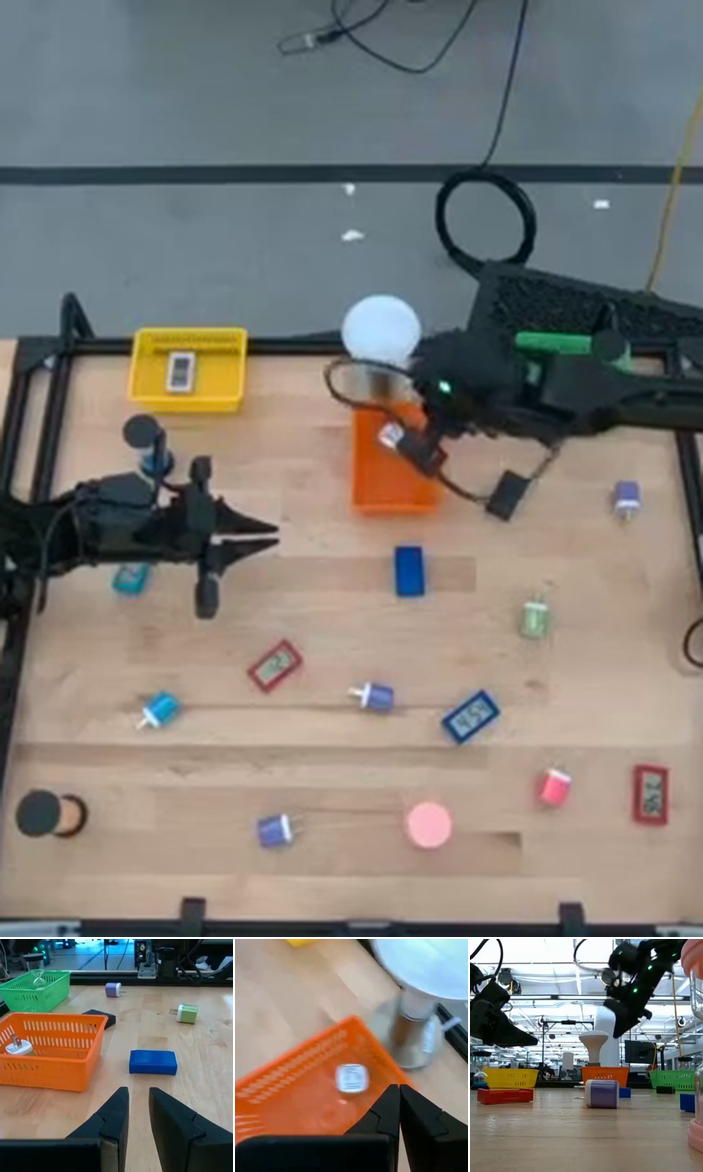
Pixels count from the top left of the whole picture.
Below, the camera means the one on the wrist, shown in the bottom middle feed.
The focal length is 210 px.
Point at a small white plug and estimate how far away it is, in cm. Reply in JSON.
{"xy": [351, 1079], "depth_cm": 21.2}
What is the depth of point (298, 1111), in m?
0.227
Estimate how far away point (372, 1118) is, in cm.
6.9
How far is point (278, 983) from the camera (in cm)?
27.6
